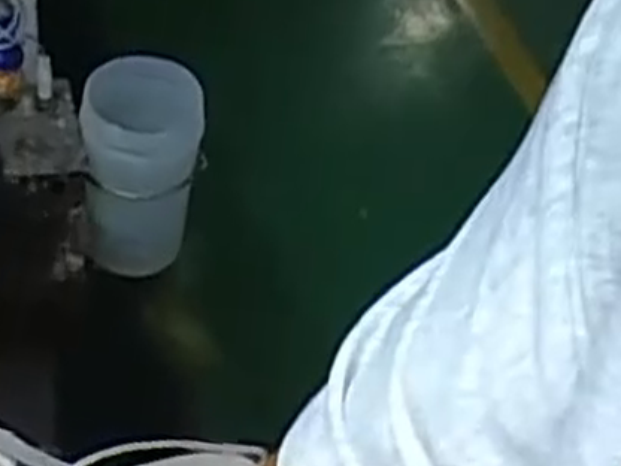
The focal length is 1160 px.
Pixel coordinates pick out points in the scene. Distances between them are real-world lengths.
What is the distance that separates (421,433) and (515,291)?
0.151 feet

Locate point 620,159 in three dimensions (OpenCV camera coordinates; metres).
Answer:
(0.057, -0.014, 0.225)

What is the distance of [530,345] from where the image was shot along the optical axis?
247mm

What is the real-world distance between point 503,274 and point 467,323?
0.02m

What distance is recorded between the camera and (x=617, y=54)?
0.23 m

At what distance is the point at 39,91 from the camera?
27.35 inches

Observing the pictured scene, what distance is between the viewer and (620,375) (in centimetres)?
21.6

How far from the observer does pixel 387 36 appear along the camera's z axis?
236.8cm

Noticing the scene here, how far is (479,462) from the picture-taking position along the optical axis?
0.26 m

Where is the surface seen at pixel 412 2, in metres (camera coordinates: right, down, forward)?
(0.209, -0.479, 2.430)

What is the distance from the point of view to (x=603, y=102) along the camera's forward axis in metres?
0.23

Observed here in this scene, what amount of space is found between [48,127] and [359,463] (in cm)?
44.2

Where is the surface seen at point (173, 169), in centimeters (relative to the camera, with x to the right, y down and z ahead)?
(-8.2, -3.8, 69.3)

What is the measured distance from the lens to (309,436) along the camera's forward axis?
1.063ft

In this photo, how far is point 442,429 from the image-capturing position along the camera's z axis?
0.872ft
